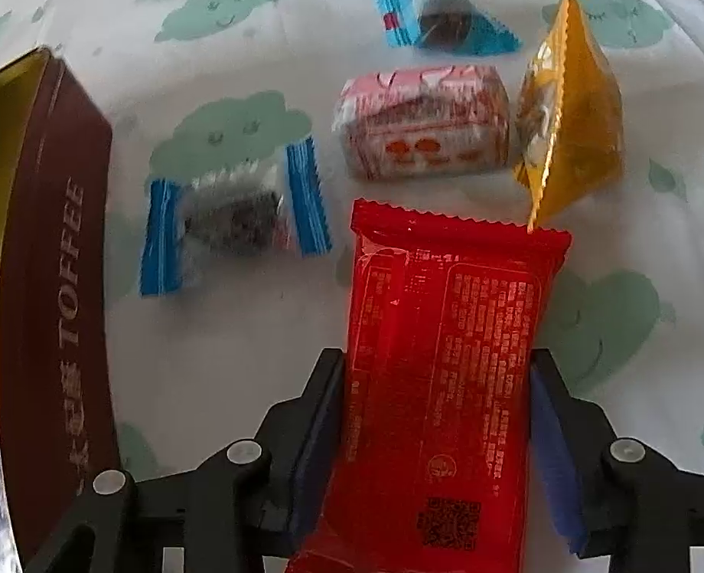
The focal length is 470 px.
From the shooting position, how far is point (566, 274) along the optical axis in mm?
132

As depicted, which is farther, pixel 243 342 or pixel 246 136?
pixel 246 136

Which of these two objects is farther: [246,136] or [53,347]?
[246,136]

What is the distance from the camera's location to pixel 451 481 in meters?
0.10

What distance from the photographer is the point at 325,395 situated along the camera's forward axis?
10.1cm

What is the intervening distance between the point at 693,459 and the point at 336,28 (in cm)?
21.1

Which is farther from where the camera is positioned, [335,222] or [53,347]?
[335,222]

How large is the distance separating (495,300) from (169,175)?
12.8 centimetres

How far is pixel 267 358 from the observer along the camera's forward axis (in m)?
0.14

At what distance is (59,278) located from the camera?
12.8 centimetres

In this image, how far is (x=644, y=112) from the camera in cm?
14.7

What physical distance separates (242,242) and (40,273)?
6.5cm

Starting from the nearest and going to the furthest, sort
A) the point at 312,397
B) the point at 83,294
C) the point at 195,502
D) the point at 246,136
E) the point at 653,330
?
the point at 195,502, the point at 312,397, the point at 653,330, the point at 83,294, the point at 246,136

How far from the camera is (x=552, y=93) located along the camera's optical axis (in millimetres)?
108

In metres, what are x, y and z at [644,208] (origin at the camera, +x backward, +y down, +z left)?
(-0.134, -0.025, -0.097)

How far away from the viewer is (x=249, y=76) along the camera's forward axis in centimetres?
18.0

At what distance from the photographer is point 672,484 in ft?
0.20

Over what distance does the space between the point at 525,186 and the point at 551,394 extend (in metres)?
0.08

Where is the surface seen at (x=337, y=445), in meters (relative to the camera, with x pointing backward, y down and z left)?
(-0.104, 0.036, 0.004)

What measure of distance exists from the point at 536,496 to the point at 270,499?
0.07 metres

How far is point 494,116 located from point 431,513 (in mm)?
104

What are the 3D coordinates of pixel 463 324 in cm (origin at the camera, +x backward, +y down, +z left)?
(-11.2, 0.9, -2.7)

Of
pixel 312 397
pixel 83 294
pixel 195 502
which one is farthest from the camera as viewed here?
pixel 83 294
